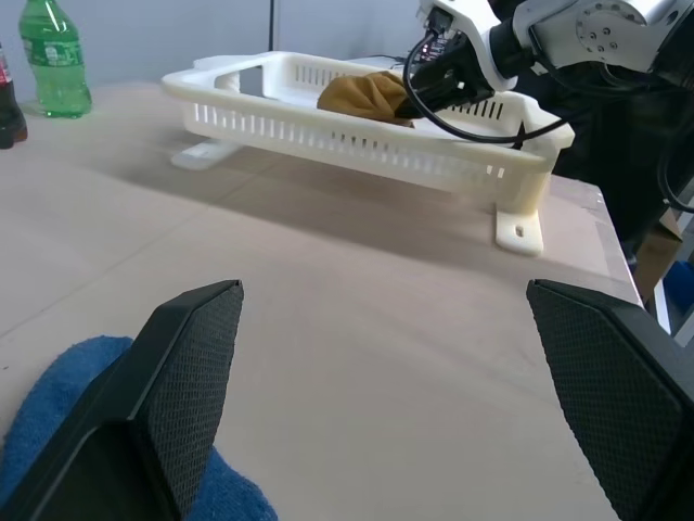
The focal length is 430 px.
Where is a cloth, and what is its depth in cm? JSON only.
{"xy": [372, 97], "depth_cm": 43.4}
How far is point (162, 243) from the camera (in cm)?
34.9
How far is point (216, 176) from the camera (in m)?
0.464
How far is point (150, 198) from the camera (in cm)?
41.3
